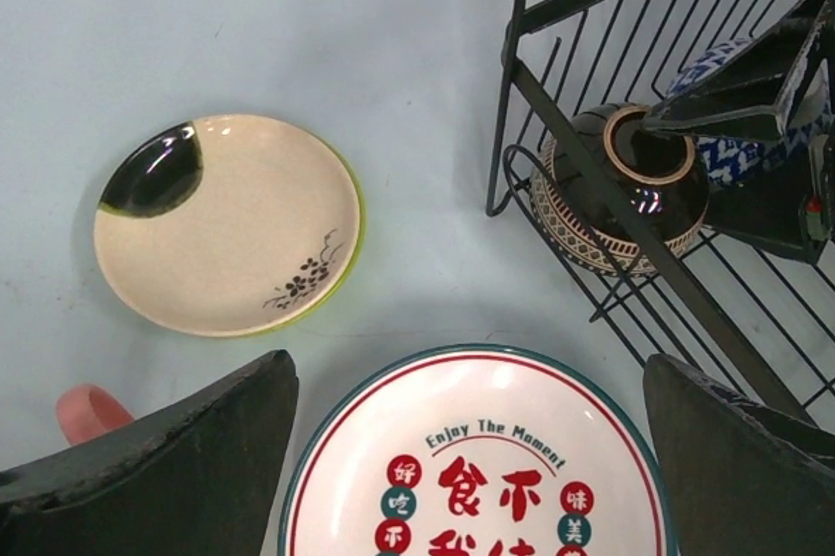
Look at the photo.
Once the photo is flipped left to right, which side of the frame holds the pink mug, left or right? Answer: right
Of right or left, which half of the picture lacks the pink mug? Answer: right
